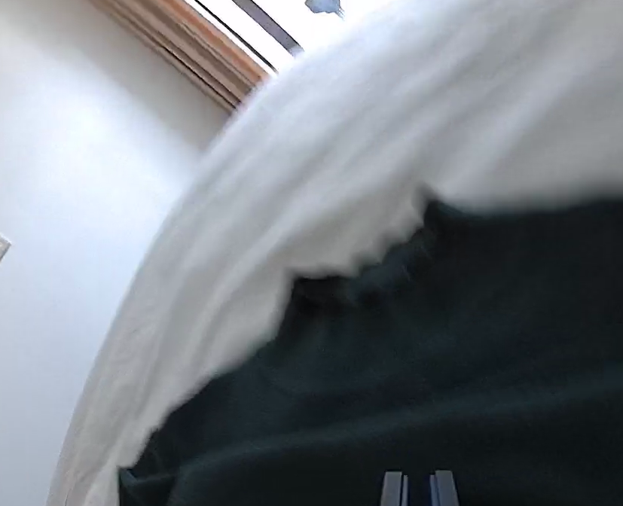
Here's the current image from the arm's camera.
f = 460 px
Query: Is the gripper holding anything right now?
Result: No, it doesn't appear to be.
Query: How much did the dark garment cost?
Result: Can't tell from the photo.
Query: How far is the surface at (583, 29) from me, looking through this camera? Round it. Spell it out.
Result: Twenty-five centimetres
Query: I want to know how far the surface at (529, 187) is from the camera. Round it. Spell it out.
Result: Nineteen centimetres
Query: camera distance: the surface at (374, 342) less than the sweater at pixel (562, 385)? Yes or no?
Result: No
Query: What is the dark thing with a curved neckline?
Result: It looks like a dark top, such as a shirt or sweater.
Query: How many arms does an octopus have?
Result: Eight arms.
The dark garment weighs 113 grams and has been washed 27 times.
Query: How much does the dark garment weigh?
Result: 113 grams.
